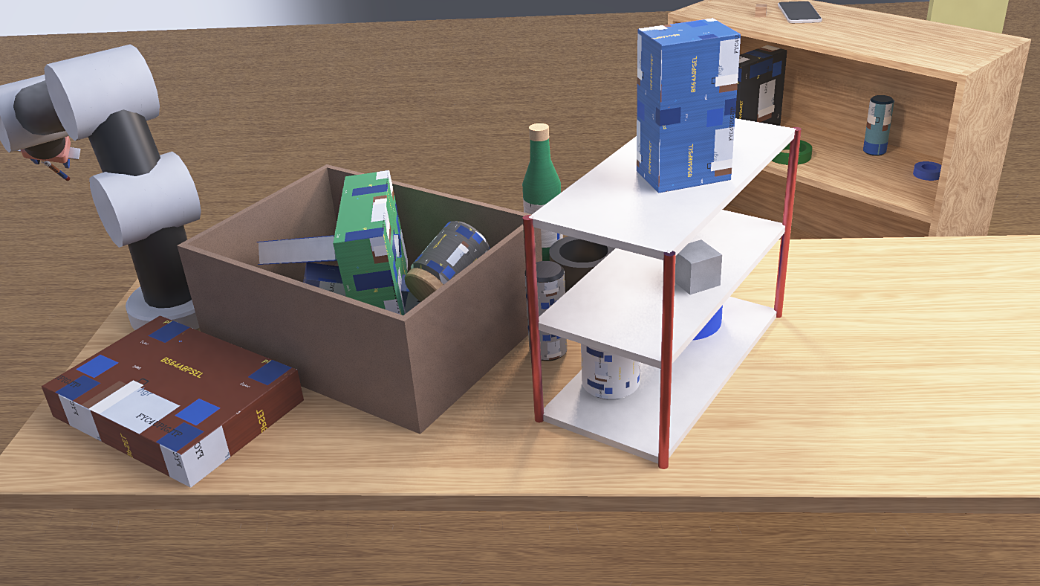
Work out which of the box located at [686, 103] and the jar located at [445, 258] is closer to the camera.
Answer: The box.
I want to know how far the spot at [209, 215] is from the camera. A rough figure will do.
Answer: Roughly 3.7 metres.
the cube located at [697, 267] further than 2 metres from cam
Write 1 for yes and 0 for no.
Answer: 0
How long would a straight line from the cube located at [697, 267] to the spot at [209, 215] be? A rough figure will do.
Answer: Roughly 2.9 metres.
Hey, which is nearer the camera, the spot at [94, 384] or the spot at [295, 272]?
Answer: The spot at [94, 384].
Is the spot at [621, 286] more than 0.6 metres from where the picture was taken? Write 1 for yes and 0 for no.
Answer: 1
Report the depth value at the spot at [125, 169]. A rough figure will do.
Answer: Roughly 1.3 metres.
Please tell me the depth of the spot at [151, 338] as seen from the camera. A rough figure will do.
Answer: Roughly 1.3 metres.
